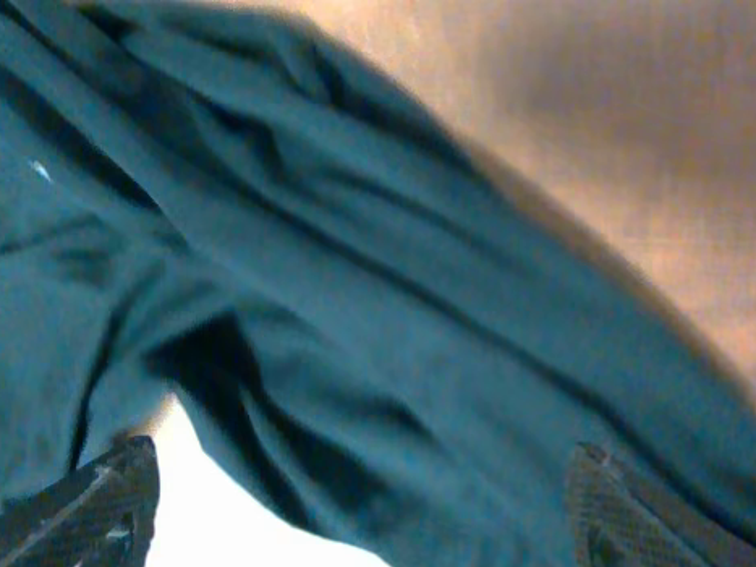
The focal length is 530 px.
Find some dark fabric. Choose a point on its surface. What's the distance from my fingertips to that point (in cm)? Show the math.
Where the fingertips would meet: pixel (361, 482), depth ≈ 9.5 cm
Dark fabric: pixel (240, 243), depth ≈ 23.8 cm
Forward = object depth - fingertip depth = 23.8 - 9.5 = 14.3 cm
Right of the fingertips ≈ -5.5 cm
Down from the fingertips ≈ -5.5 cm
Total distance = sqrt(forward^2 + right^2 + down^2) = sqrt(14.3^2 + (-5.5)^2 + (-5.5)^2) = 16.3 cm
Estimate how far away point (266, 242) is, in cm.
23.7
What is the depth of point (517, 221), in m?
0.22
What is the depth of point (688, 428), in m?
0.21
